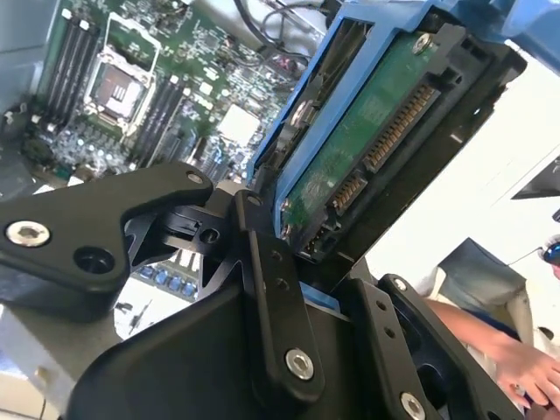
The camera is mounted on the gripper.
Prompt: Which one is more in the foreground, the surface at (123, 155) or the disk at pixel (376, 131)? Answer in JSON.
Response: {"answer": "disk at pixel (376, 131)"}

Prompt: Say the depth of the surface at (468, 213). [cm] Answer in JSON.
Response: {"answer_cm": 60.2}

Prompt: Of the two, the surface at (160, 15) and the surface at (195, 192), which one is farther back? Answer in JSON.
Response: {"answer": "surface at (160, 15)"}

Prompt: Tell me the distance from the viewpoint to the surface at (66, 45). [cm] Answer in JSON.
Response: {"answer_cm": 43.5}

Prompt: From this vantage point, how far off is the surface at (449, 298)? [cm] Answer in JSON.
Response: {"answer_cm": 110.4}

